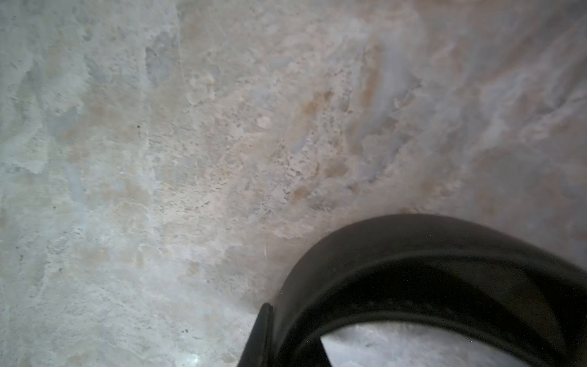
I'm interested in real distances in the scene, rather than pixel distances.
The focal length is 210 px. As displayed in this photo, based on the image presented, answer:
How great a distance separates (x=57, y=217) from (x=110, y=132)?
0.063 m

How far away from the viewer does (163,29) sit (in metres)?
0.086

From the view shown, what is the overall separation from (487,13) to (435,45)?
0.58 inches

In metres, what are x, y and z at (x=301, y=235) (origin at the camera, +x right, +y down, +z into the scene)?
(0.003, 0.021, 0.088)

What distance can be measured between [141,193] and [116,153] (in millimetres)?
22

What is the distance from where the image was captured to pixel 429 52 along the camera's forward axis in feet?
0.233

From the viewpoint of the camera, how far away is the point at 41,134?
0.348 ft

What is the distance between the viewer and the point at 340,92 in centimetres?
7.7

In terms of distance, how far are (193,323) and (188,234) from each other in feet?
0.153

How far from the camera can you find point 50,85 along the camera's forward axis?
0.330 feet

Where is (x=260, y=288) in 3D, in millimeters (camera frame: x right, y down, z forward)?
(-16, 46, 94)

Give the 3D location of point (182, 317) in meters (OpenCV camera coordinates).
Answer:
(-0.059, 0.067, 0.106)

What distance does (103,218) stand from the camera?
10.6 cm

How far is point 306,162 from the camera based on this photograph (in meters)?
0.083

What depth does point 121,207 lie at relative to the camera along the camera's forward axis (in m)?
0.103

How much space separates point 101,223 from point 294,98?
4.66 inches

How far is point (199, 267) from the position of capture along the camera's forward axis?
0.099m

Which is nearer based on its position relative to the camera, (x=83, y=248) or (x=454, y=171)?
(x=454, y=171)

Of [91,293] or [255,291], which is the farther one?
[91,293]

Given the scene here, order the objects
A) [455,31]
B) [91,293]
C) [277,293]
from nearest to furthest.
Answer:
[455,31]
[277,293]
[91,293]

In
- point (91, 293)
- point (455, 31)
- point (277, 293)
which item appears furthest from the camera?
point (91, 293)

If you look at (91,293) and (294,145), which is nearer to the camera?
(294,145)

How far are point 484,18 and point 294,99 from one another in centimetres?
6.1
